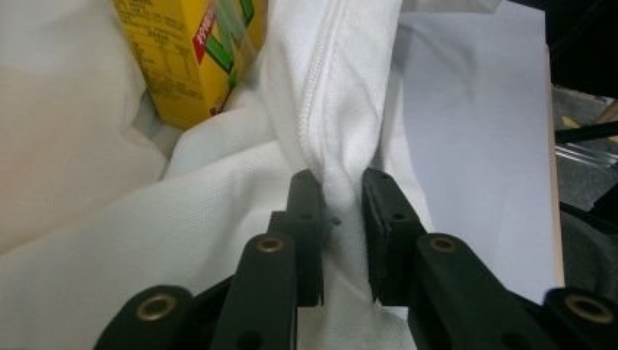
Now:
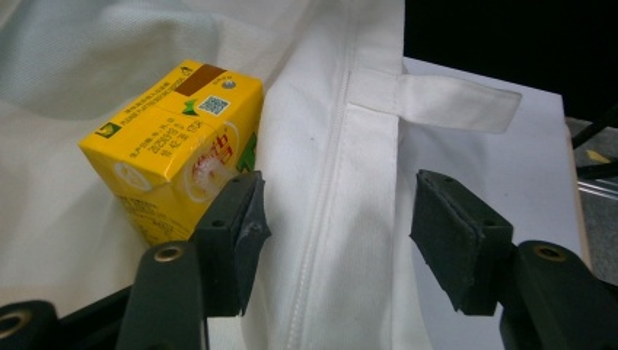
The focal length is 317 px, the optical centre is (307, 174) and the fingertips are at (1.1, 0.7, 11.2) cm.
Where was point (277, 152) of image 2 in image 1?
out of view
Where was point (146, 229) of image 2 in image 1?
[140, 47]
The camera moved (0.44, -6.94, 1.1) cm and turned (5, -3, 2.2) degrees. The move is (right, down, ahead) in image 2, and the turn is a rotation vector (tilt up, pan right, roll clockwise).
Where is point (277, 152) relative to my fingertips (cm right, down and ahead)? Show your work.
Match in image 1: out of view, so can't triangulate
Depth: about 10.8 cm
Right of the camera = (x - centre x) * depth / focal length = (277 - 307) * 10.8 / 317 = -1.0 cm
Down from the camera = (y - centre y) * depth / focal length = (152 - 174) * 10.8 / 317 = -0.7 cm
Offset = (right, down, depth) - fingertips = (-1.0, -0.7, 10.8) - (1.1, 0.7, 11.2) = (-2.1, -1.4, -0.4) cm
Between the fingers? maybe
